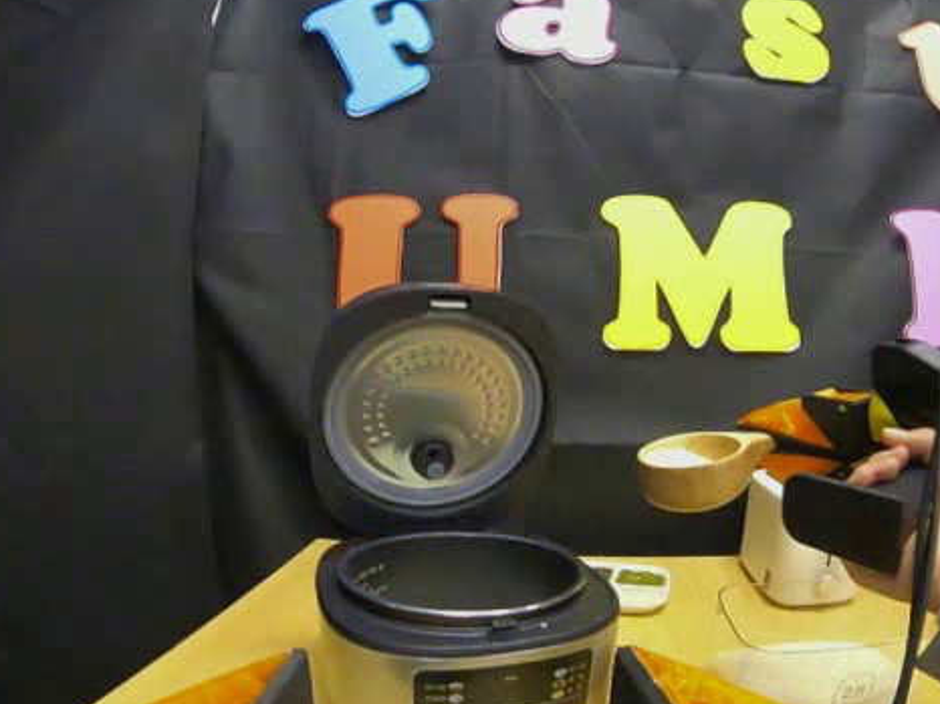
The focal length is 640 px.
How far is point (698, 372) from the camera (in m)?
1.00
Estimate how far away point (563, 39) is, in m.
1.01
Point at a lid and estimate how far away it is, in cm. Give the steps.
Position in the image: (434, 416)
Endpoints: (313, 407), (549, 407)
Size in pixels = 549 − 313 = 236 px
Real size ≈ 21.0 cm
Depth = focal length × real size / size in pixels = 640 × 21.0 / 236 = 56.9 cm
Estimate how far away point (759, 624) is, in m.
0.65
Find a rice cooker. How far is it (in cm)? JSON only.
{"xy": [505, 588], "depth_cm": 53.9}
